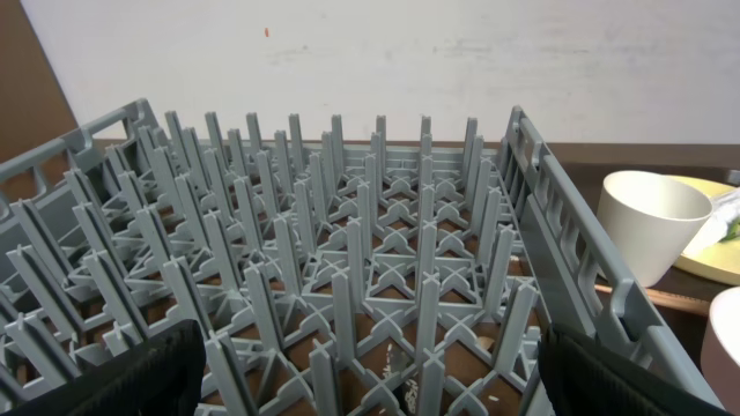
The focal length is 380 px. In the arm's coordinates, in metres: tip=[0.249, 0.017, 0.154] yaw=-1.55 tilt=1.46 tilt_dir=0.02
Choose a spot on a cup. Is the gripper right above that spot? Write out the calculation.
Cup: pixel (645, 213)
Spot straight below the gripper: below the image
Offset right in the image ≈ 0.203 m
Offset up in the image ≈ 0.170 m
Image right, in the arm's axes = (cos(yaw), sin(yaw)) = (cos(-1.55), sin(-1.55)) = (0.021, -1.000)
Image up, in the arm's axes = (-sin(yaw), cos(yaw)) = (1.000, 0.021)
Move = offset right · image right + offset up · image up = 0.203 · (0.021, -1.000) + 0.170 · (1.000, 0.021) = (0.174, -0.199) m
New position = tip + move = (0.249, 0.017) + (0.174, -0.199) = (0.423, -0.182) m
Distance to move = √(0.174² + (-0.199)²) = 0.264 m
Lined up (within 0.02 m)? 0.264 ≥ 0.02, so no
